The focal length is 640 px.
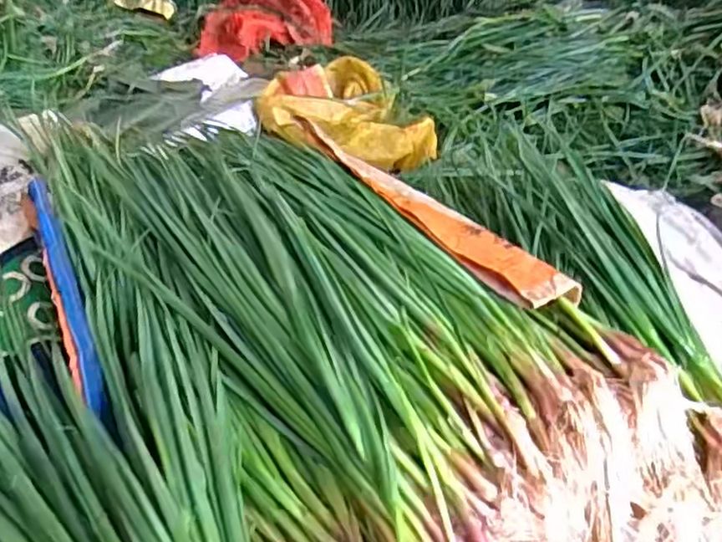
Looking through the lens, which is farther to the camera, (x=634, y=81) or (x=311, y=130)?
(x=634, y=81)

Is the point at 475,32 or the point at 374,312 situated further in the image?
the point at 475,32

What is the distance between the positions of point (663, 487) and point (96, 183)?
2.133 ft

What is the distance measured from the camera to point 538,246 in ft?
2.76

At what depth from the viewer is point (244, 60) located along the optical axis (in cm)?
163.9

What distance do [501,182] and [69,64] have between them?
1.11 m

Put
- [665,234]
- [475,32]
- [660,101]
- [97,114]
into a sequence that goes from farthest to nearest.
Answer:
[475,32] → [660,101] → [97,114] → [665,234]

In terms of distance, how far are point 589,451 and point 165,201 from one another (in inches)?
18.64

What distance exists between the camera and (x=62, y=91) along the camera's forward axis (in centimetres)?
145.8

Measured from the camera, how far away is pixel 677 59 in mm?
1569

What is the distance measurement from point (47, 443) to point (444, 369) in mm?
323

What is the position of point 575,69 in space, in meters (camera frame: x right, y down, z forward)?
(0.522, -0.489, 1.567)

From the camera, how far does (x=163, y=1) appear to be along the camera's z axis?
1802 mm

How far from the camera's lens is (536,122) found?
56.85 inches

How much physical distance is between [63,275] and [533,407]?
43.6 cm

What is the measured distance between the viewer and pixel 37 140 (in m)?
0.70

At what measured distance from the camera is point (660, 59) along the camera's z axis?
1561 millimetres

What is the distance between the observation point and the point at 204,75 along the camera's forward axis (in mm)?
1540

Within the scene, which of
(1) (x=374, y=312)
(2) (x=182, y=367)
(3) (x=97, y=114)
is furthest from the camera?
(3) (x=97, y=114)

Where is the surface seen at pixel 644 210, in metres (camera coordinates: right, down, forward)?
(0.458, -0.098, 1.040)

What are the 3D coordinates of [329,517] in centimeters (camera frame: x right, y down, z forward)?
(-2.6, 20.4, 53.4)

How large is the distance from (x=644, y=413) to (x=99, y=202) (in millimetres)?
592

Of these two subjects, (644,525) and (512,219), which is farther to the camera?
(512,219)
